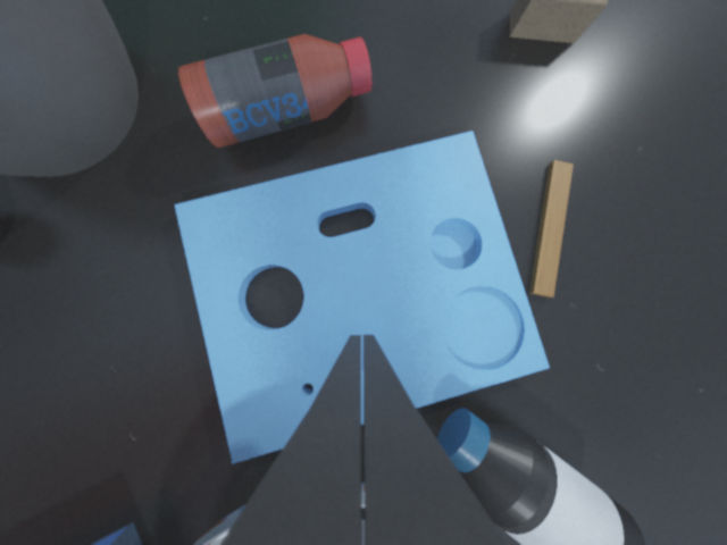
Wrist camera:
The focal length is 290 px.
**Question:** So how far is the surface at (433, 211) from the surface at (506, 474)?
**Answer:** ~0.15 m

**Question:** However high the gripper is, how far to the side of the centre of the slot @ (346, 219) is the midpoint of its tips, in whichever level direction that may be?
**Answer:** ~0.08 m

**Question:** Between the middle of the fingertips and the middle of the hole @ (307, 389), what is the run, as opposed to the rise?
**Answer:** ~0.05 m

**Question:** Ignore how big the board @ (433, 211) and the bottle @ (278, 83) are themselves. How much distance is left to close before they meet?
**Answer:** ~0.03 m

